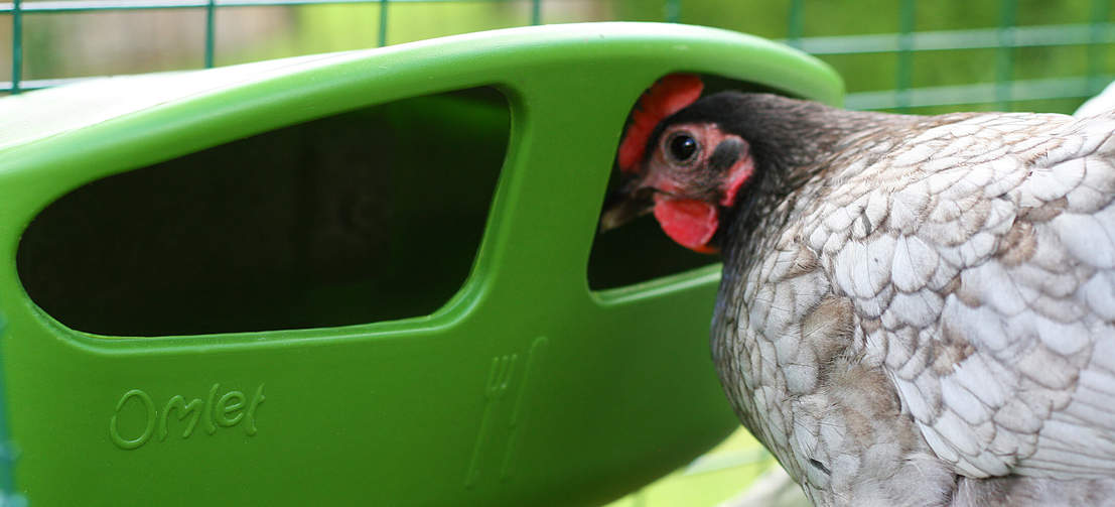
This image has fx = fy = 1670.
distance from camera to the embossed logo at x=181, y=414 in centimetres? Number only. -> 53.6
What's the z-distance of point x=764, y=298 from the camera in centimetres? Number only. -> 59.2
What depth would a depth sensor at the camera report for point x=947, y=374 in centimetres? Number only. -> 53.9
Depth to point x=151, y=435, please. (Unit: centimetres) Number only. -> 53.2
